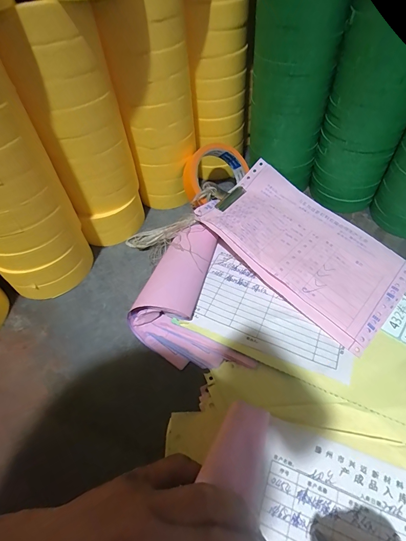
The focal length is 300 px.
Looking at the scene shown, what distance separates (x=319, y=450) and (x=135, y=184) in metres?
0.338

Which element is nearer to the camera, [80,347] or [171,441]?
[171,441]

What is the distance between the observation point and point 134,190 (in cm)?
38.0

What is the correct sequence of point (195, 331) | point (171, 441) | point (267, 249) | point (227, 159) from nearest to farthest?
point (171, 441)
point (195, 331)
point (267, 249)
point (227, 159)

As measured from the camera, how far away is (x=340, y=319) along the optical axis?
30.3cm

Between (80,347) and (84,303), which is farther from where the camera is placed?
(84,303)

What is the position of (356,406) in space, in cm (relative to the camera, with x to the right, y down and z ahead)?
(13.3, 11.7, 25.7)

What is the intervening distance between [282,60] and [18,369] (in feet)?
1.369

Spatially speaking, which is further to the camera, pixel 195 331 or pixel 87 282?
pixel 87 282

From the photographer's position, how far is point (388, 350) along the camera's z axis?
11.25 inches

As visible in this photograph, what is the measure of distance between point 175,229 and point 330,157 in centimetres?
21.7

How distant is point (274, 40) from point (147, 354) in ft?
1.147

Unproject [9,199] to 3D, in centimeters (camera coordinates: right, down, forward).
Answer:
(-16.3, -6.0, 25.9)

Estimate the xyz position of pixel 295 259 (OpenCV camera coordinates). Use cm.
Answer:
(10.7, -1.2, 33.9)

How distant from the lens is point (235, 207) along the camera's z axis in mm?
380

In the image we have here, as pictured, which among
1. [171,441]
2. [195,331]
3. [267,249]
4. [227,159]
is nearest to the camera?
[171,441]

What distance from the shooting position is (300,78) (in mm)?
319

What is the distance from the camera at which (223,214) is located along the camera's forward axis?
0.368m

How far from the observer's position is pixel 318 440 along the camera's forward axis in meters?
0.241

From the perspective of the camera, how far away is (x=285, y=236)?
361mm

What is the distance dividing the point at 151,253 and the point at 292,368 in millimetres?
216

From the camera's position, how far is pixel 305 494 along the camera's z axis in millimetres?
221

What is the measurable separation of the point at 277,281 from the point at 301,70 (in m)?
0.229
